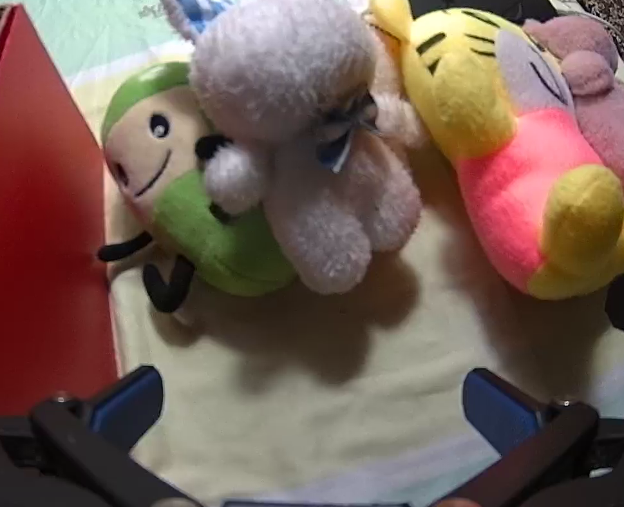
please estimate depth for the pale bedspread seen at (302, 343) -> 23.2 centimeters.
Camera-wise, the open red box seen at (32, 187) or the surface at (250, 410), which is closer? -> The open red box seen at (32, 187).
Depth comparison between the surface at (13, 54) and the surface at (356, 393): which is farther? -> The surface at (356, 393).
